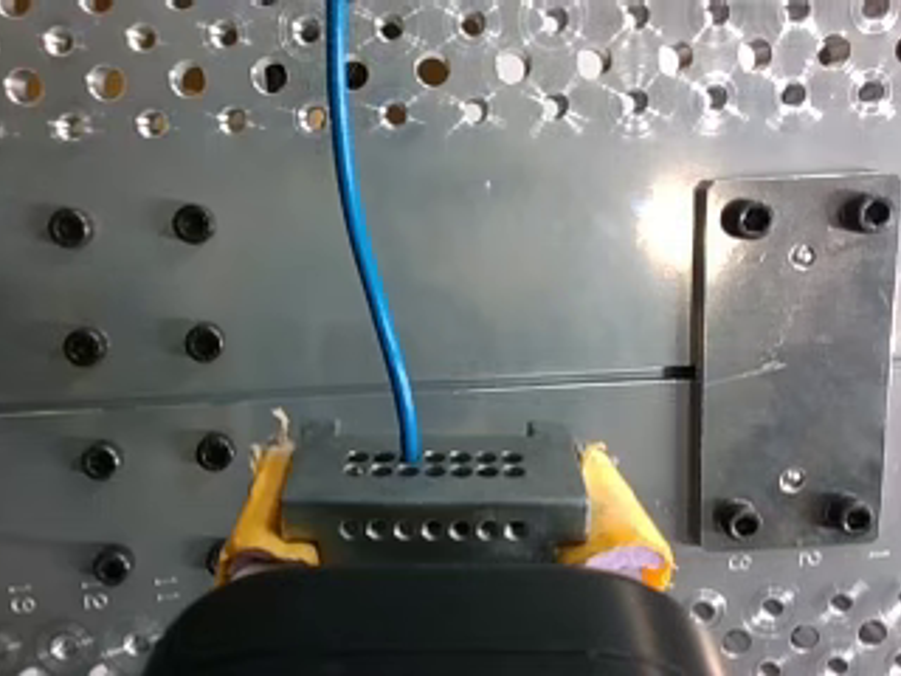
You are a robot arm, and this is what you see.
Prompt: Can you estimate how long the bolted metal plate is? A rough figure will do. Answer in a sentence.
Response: Taking its longest dimension, the bolted metal plate measures about 4 inches.

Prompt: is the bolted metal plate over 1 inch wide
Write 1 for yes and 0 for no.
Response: 1

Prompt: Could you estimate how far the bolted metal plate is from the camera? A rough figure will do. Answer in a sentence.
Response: The photo places the bolted metal plate at a depth of 9 inches.

